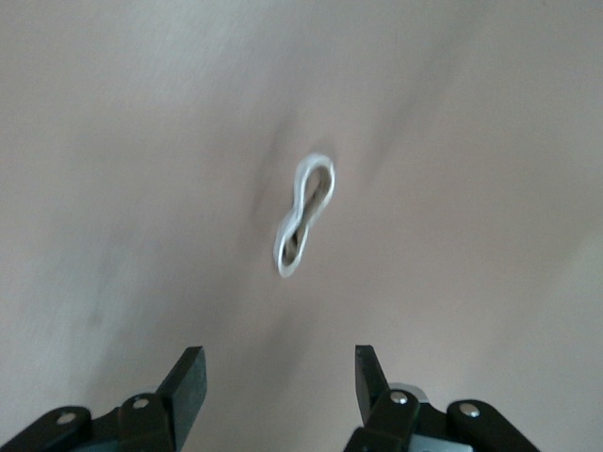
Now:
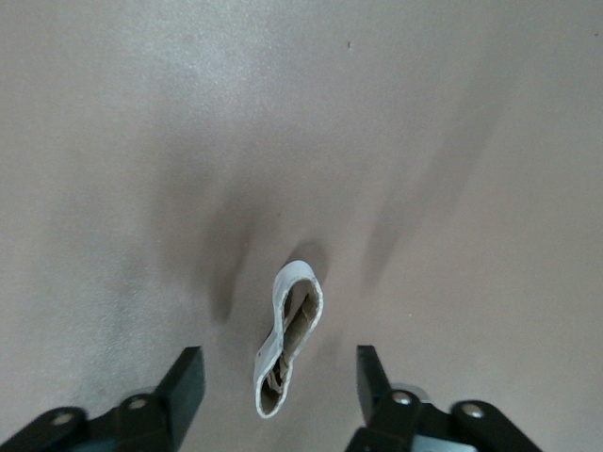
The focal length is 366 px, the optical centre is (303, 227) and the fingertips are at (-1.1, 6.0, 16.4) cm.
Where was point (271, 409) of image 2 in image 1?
[288, 264]
